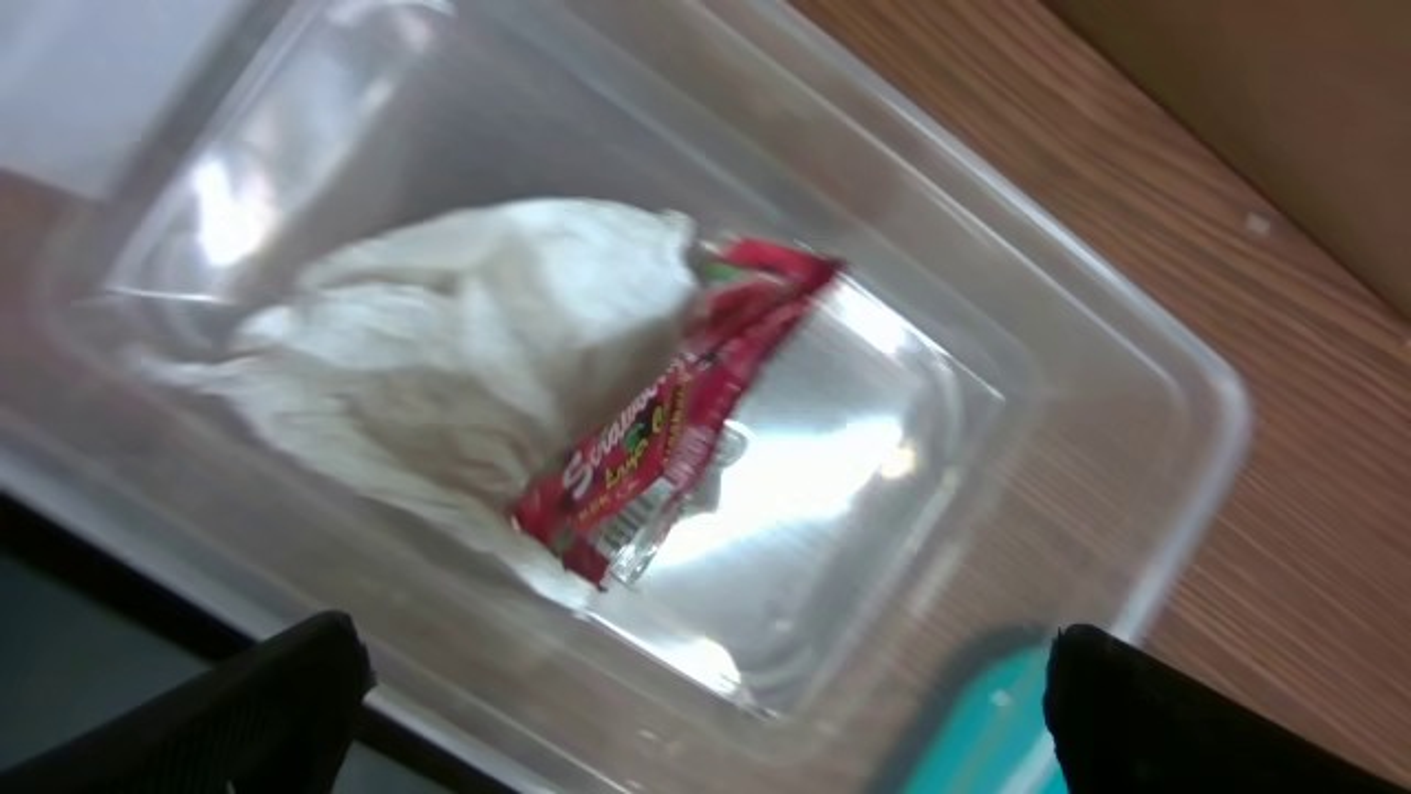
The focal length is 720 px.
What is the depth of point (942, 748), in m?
0.290
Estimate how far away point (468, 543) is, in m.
0.241
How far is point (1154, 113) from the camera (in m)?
0.292
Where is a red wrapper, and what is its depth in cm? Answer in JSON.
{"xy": [600, 508], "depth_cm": 22.8}
